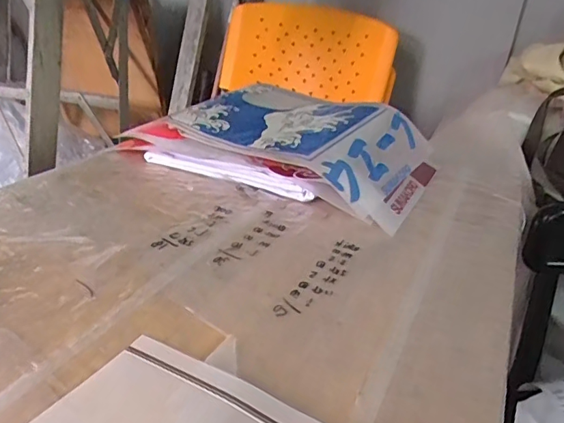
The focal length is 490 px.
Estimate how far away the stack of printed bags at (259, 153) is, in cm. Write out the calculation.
Edges: (126, 130), (407, 216)
Physical size ≈ 41.0 cm
Size in the image = sqrt((407 - 126)^2 + (216 - 130)^2) = 294 px
Depth = focal length * physical size / size in the image = 490 * 41.0 / 294 = 68.3 cm
